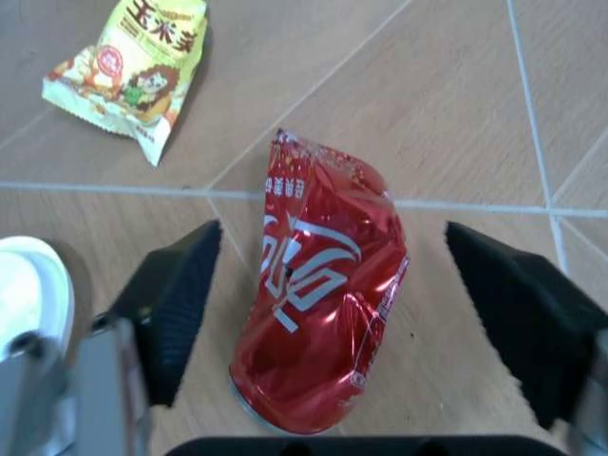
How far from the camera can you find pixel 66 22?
0.927 ft

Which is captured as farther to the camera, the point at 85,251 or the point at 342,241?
the point at 85,251

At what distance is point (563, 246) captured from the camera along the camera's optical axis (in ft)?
0.534

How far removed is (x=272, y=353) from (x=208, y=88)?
0.178 metres

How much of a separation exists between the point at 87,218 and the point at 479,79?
27.5cm

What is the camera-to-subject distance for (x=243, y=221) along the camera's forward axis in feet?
0.627

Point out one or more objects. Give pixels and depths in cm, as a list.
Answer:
- crushed red can [323,322]: 10.5 cm

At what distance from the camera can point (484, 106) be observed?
0.197m

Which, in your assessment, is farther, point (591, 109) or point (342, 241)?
point (591, 109)

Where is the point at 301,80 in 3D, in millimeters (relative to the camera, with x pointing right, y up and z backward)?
(1, 82, -223)

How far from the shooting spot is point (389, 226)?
11.3 centimetres

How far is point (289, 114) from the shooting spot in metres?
0.214

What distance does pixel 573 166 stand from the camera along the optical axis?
6.94 inches

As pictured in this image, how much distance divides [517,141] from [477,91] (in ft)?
0.116

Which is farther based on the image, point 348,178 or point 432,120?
point 432,120

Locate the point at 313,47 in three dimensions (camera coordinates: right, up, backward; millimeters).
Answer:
(9, 104, -232)

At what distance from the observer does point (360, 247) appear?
0.111 meters

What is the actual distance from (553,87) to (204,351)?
248mm
